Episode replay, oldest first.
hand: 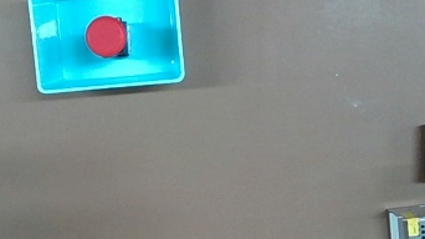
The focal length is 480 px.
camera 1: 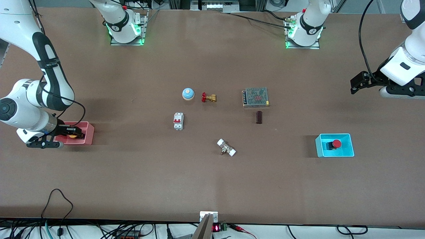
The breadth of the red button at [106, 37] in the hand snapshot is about 1.6 inches.
